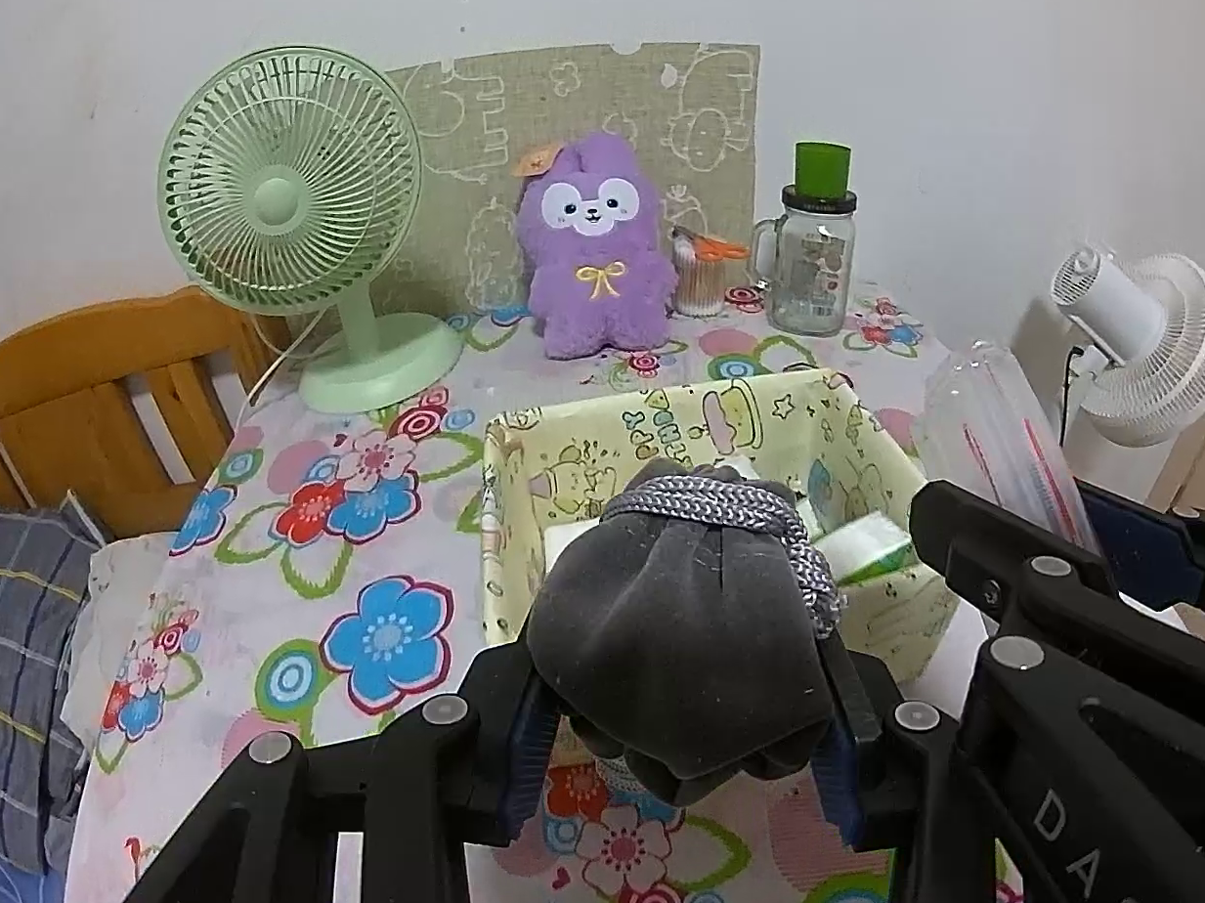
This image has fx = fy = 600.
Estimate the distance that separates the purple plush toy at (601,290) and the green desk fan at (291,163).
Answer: 29 cm
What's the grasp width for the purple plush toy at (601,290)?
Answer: 12 cm
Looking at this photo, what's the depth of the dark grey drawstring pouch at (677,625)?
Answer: 9 cm
